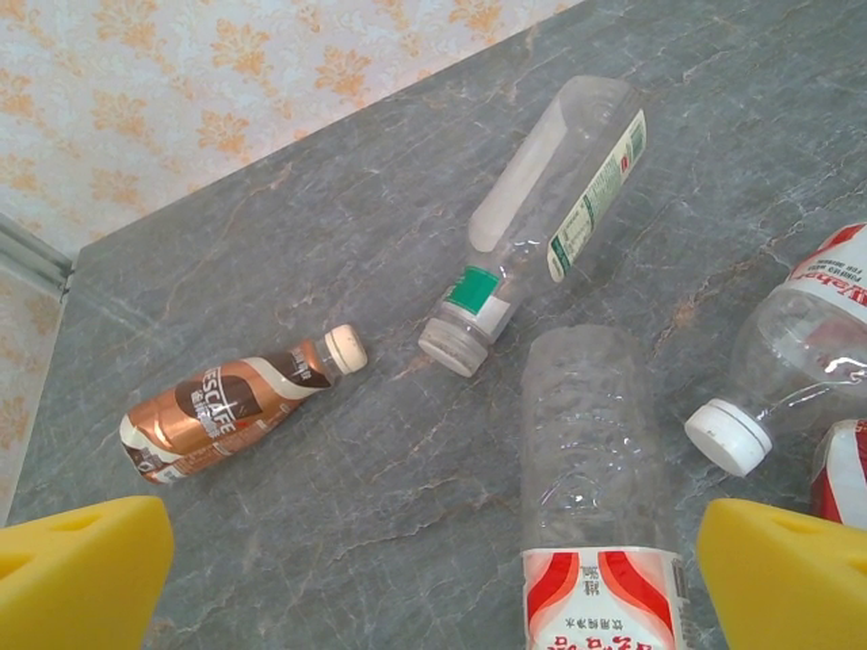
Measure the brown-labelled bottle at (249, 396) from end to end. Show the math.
Real size ≈ 16.4 cm
Edge pixels: (130, 456), (359, 342)
Size in pixels = sqrt((359 - 130)^2 + (456 - 342)^2) = 256 px
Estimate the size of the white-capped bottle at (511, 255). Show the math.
Real size ≈ 20.4 cm
Edge pixels: (443, 362), (624, 82)
Size in pixels = sqrt((624 - 443)^2 + (362 - 82)^2) = 333 px
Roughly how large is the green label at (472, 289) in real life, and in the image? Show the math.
Real size ≈ 2.6 cm
Edge pixels: (462, 307), (485, 270)
Size in pixels = sqrt((485 - 462)^2 + (307 - 270)^2) = 44 px
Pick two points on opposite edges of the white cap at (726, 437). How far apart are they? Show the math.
Real size ≈ 2.7 cm
Edge pixels: (707, 457), (749, 415)
Size in pixels = sqrt((749 - 707)^2 + (457 - 415)^2) = 59 px
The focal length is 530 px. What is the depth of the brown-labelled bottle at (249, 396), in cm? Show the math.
Distance from the camera = focal length * real size / size in pixels = 530 * 16.4 / 256 = 34.0 cm
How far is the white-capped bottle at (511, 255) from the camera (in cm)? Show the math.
Distance from the camera = focal length * real size / size in pixels = 530 * 20.4 / 333 = 32.5 cm
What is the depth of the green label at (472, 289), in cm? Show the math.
Distance from the camera = focal length * real size / size in pixels = 530 * 2.6 / 44 = 31.3 cm
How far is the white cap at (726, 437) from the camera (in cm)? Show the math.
Distance from the camera = focal length * real size / size in pixels = 530 * 2.7 / 59 = 24.3 cm
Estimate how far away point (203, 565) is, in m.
0.347
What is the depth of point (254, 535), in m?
0.344
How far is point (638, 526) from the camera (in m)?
0.215
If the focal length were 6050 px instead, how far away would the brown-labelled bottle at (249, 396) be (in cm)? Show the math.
Distance from the camera = focal length * real size / size in pixels = 6050 * 16.4 / 256 = 387.6 cm
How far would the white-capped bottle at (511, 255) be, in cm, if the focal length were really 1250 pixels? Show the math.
Distance from the camera = focal length * real size / size in pixels = 1250 * 20.4 / 333 = 76.6 cm
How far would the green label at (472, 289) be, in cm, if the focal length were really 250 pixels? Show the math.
Distance from the camera = focal length * real size / size in pixels = 250 * 2.6 / 44 = 14.8 cm
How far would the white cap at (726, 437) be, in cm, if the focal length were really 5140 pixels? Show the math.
Distance from the camera = focal length * real size / size in pixels = 5140 * 2.7 / 59 = 235.2 cm
